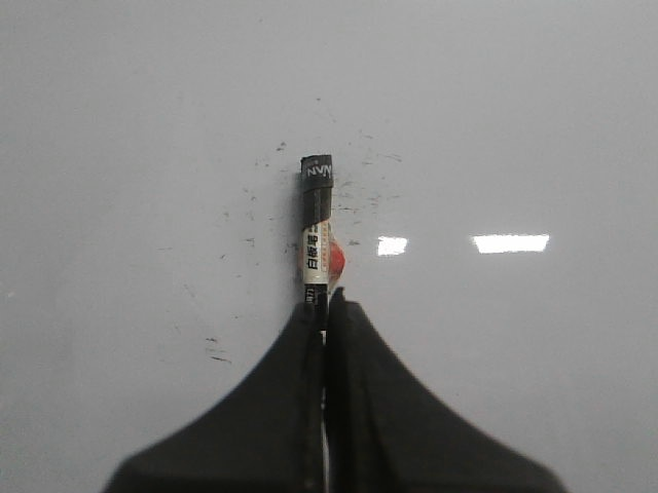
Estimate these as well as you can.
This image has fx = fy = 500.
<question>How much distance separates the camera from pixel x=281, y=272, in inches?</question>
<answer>That's 13.0 inches.</answer>
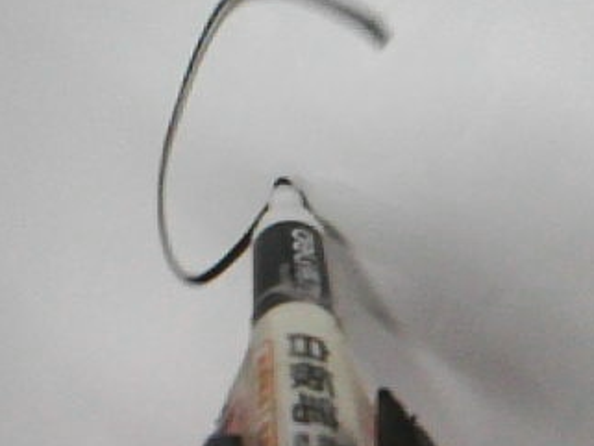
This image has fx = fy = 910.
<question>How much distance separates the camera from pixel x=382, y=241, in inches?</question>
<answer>That's 7.6 inches.</answer>
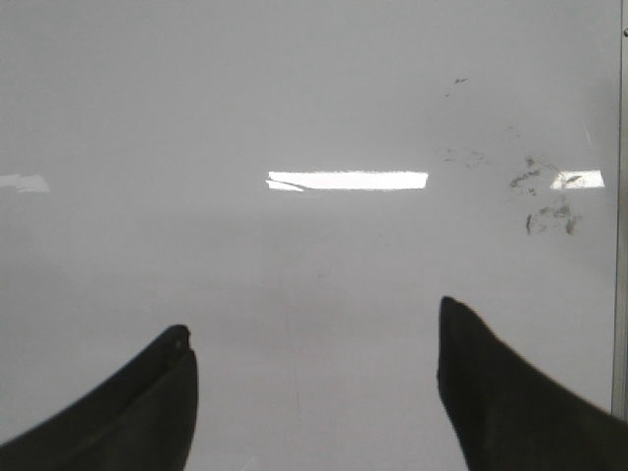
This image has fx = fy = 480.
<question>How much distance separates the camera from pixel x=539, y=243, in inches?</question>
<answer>That's 14.4 inches.</answer>
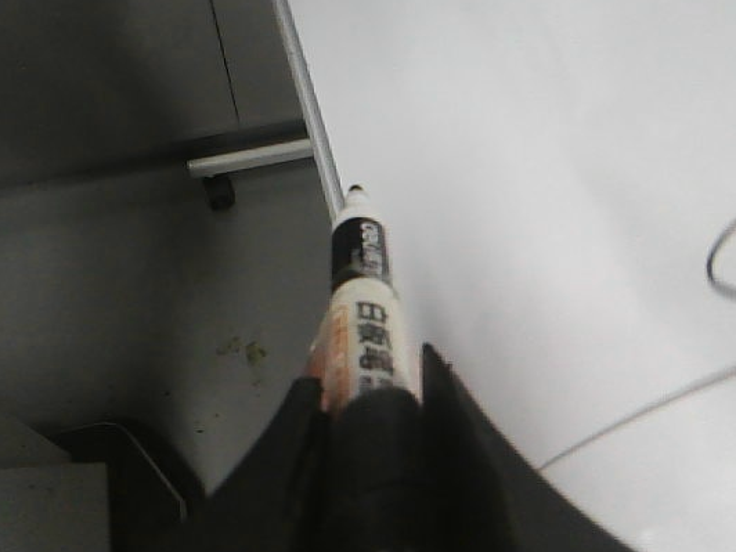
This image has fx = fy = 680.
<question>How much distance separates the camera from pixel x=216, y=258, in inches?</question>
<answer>That's 45.3 inches.</answer>
